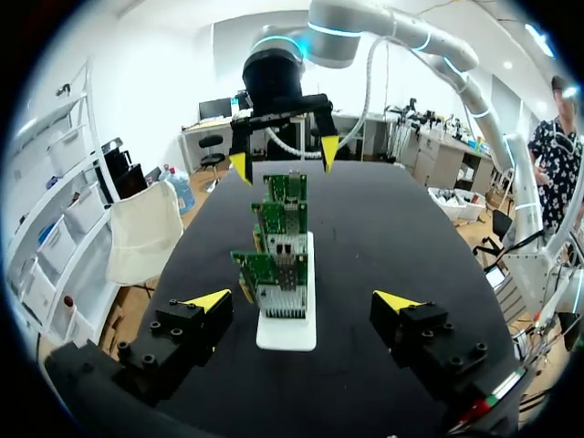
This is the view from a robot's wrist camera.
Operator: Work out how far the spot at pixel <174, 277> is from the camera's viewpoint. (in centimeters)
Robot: That's 30cm.
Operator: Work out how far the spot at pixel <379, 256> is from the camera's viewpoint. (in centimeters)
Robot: That's 34cm.
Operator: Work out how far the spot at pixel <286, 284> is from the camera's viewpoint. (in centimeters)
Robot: That's 17cm.
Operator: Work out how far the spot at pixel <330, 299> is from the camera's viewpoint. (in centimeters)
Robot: That's 28cm.
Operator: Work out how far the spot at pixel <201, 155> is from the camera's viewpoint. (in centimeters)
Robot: That's 270cm.
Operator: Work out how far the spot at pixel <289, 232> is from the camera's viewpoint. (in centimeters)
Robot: That's 23cm.
